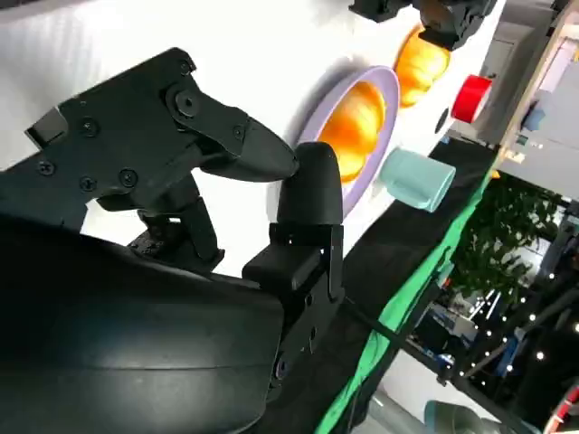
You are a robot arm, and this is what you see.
What depth would a depth sensor at the camera report for the bread at pixel <357, 122> (centimetres)?
around 30.7 cm
Estimate the distance from the camera to the spot at pixel <13, 102>. I need it in centimetres.
around 13.7 cm
Depth estimate for the spot at pixel <571, 287>, please. I need it in centimetres.
around 521.3 cm
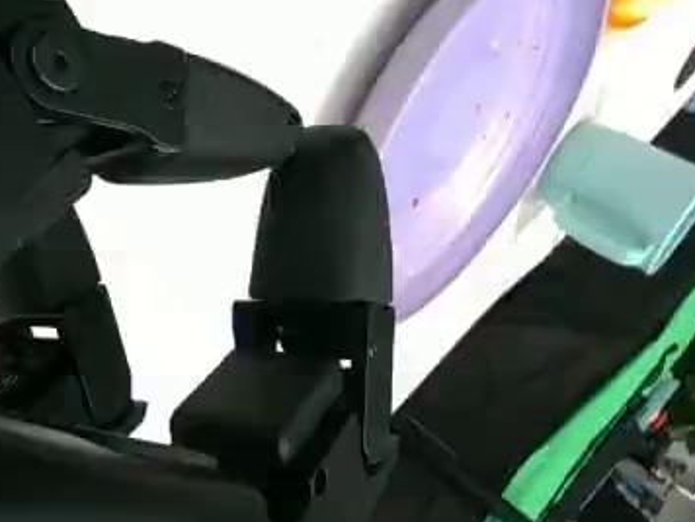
What depth would a depth sensor at the camera report for the cup at pixel <625, 194> (centimetres)?
around 52.0 cm
Estimate the distance from the camera to the plate at pixel <479, 118>. I need it in centimetres.
around 39.3 cm
Depth estimate for the spot at pixel <442, 169>, please. I need it in centimetres.
around 39.7 cm
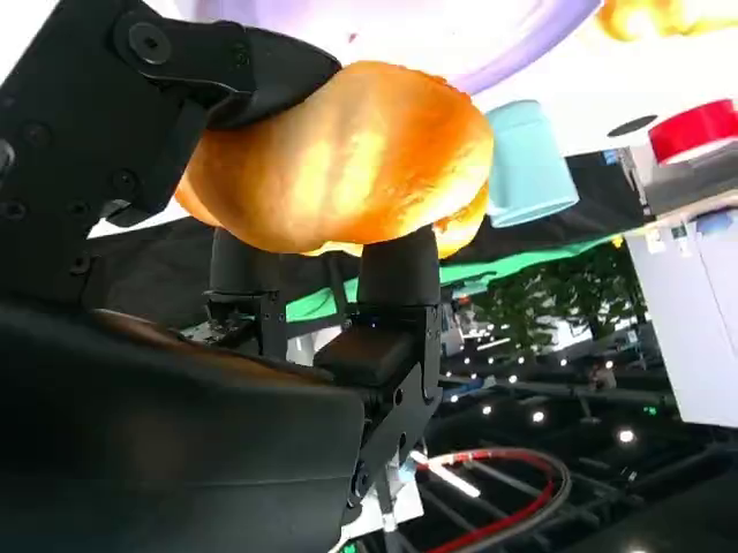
What depth would a depth sensor at the camera report for the spot at pixel <596, 448> (centimetres)?
around 529.9 cm
Estimate the distance from the camera to the spot at pixel <567, 407>. I need it in centimetres.
around 568.5 cm
Depth estimate for the spot at pixel <703, 512>, please. I need it in centimetres.
around 309.1 cm
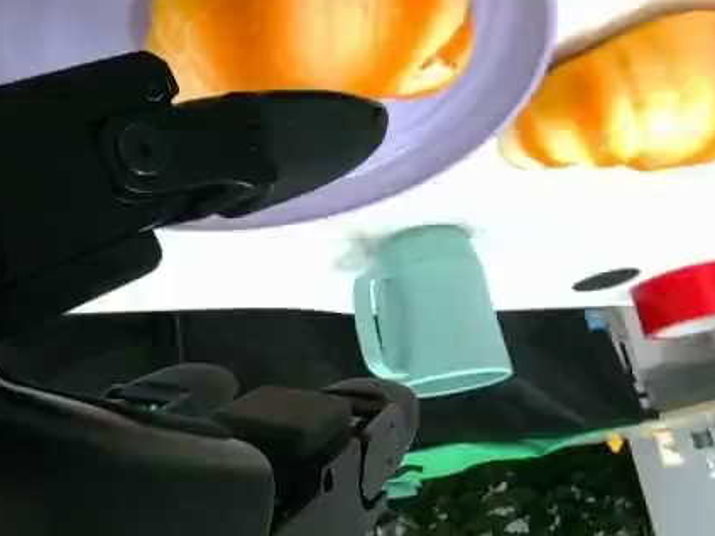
What depth would a depth sensor at the camera report for the spot at pixel <594, 288> (centimetres)?
around 63.7 cm
Estimate the distance from the camera to the plate at pixel <491, 71>. I need it in centimetres.
around 25.1 cm
Depth estimate for the spot at pixel <435, 261>, please. I need it in centimetres.
around 41.2 cm
